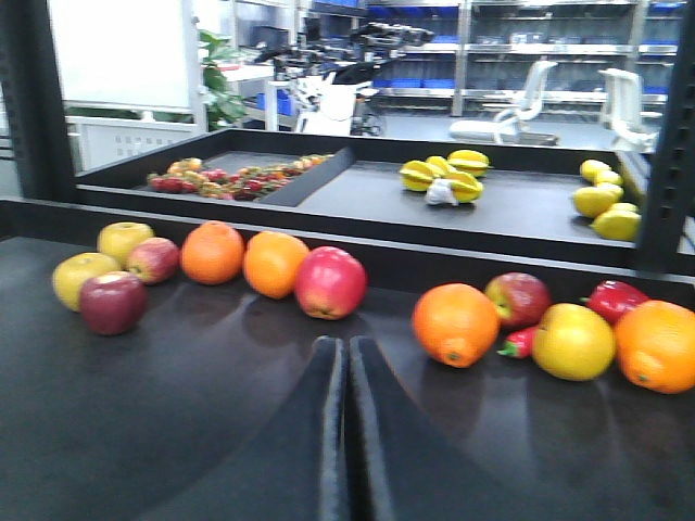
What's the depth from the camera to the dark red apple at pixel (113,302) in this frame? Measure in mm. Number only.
645

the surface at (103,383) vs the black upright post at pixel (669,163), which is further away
black upright post at pixel (669,163)

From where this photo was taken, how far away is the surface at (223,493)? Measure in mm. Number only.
62

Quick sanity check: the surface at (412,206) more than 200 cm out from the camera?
no

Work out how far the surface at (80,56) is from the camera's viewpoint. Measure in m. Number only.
1.650

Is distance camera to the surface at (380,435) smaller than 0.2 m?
yes

